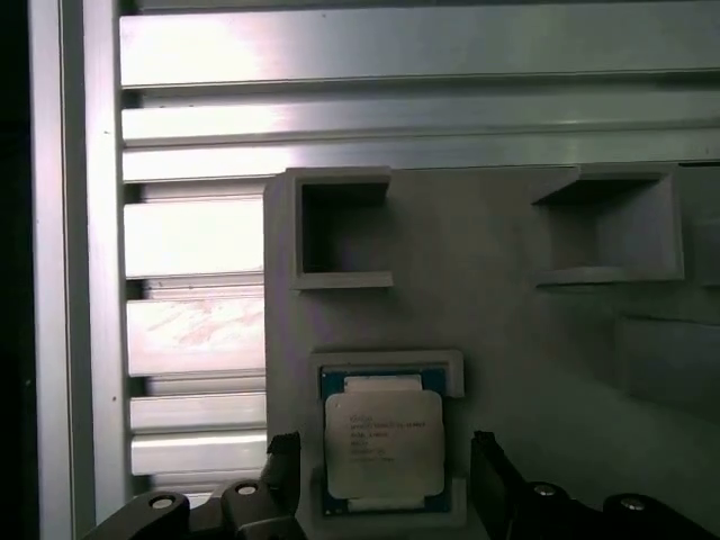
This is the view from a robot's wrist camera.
Am I right that pixel 673,396 is closer to the camera than pixel 518,68, or not? yes
What's the distance to the grey fixture block at 506,305 from the camera position? about 179 millimeters
Looking at this photo, what's the depth of the cpu at 383,442? about 160 millimeters
At what distance from the camera does pixel 662,127 appear? about 190 millimeters
